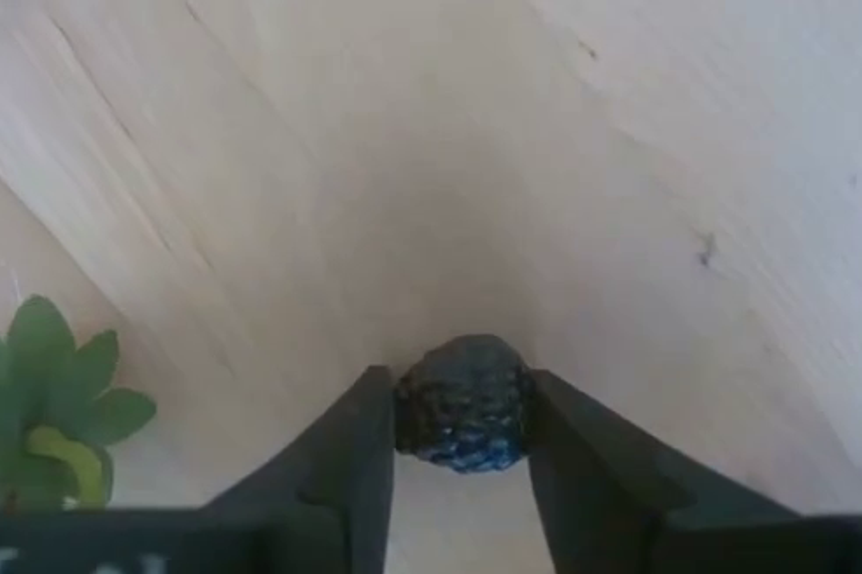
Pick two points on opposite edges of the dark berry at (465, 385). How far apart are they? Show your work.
Physical size ≈ 2.3 cm
Opposite edges: (465, 336), (465, 473)
Apparent size = 473 - 336 = 137 px
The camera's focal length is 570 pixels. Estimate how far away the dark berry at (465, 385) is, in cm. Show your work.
Depth = focal length · physical size / apparent size = 570 · 2.3 / 137 = 9.6 cm
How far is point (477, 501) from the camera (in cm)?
10.6
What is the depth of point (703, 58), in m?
0.09
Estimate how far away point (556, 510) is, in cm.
8.8
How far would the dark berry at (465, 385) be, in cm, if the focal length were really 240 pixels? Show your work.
Depth = focal length · physical size / apparent size = 240 · 2.3 / 137 = 4.0 cm
